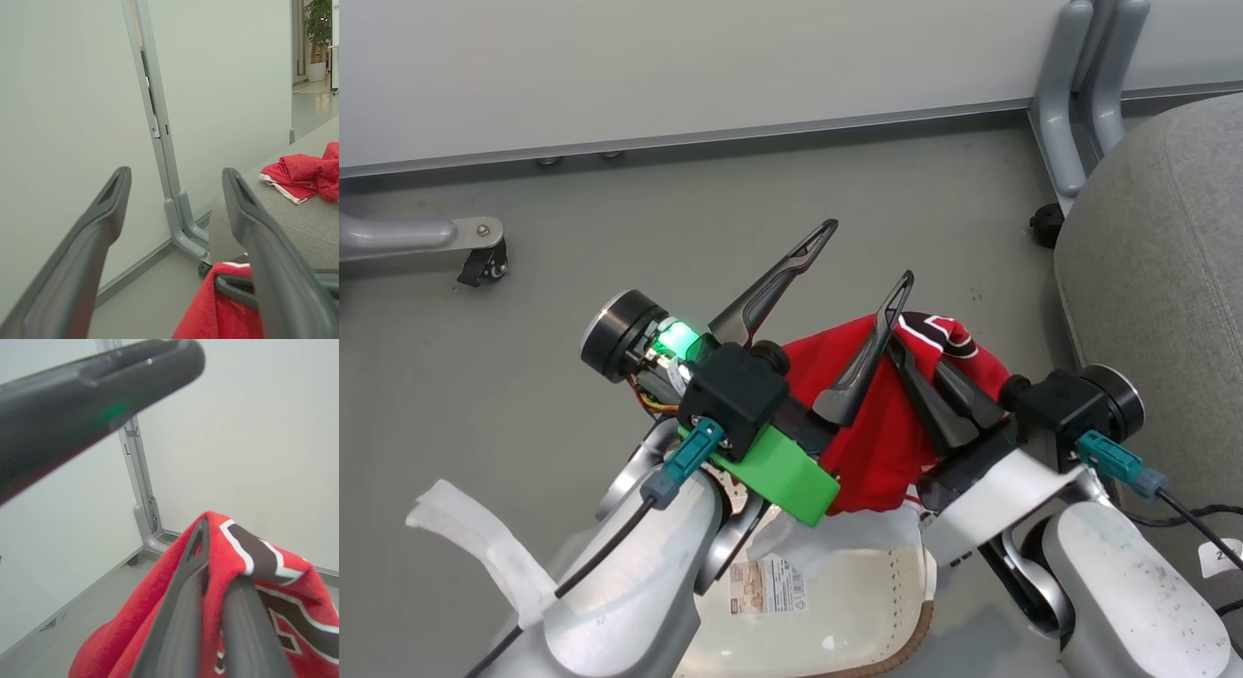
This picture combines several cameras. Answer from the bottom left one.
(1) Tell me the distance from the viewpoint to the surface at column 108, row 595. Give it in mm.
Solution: It's about 803 millimeters away.
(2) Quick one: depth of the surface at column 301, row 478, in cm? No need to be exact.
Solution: I'd estimate 56 centimeters.
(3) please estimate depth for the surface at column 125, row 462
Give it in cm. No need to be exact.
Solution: The surface at column 125, row 462 sits about 76 centimeters away.
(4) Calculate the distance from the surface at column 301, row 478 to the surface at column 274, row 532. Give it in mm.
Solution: About 192 millimeters, straight-line.
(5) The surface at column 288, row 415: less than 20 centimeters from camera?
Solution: No
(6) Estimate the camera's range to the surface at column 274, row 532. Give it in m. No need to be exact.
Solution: 0.67 meters.
